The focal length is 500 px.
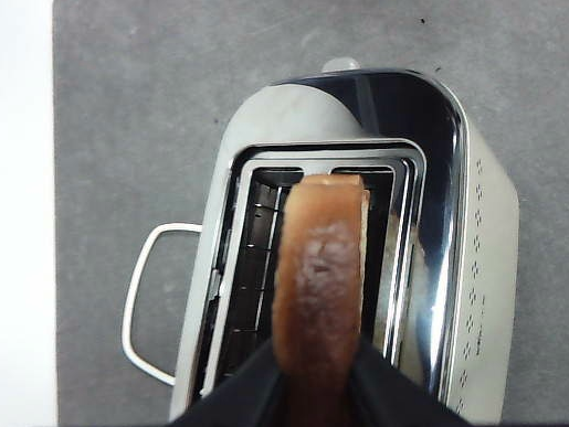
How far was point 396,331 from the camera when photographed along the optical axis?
221mm

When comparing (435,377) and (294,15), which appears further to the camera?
(294,15)

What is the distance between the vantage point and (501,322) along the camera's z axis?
309 millimetres

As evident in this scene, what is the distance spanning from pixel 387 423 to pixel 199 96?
1.827 ft

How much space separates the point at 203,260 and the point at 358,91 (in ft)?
0.440

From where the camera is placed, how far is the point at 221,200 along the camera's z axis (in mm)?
309

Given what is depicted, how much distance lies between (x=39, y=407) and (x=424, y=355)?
0.552m

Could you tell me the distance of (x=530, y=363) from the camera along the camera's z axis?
34.9cm

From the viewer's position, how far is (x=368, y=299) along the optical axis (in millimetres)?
239

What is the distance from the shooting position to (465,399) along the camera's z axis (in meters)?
0.246

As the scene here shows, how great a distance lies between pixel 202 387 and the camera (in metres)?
0.285

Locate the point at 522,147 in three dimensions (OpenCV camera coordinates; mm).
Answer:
(184, -52, 382)

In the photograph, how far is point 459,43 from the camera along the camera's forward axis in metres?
0.428

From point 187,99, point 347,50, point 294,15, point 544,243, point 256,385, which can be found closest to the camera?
point 256,385

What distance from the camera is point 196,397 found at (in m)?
0.284

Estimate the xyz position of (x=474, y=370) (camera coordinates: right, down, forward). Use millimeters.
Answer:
(100, 83, 258)

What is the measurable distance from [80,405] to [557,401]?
511 mm

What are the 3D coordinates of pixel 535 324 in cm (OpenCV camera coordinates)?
(18.1, 8.1, 35.2)

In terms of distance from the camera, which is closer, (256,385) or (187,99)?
(256,385)

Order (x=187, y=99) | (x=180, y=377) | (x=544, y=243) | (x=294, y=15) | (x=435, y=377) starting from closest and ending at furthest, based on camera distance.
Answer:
(x=435, y=377), (x=180, y=377), (x=544, y=243), (x=294, y=15), (x=187, y=99)

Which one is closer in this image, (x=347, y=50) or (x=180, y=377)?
(x=180, y=377)

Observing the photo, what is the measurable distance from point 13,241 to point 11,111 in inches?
7.25

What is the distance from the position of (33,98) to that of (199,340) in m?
0.599
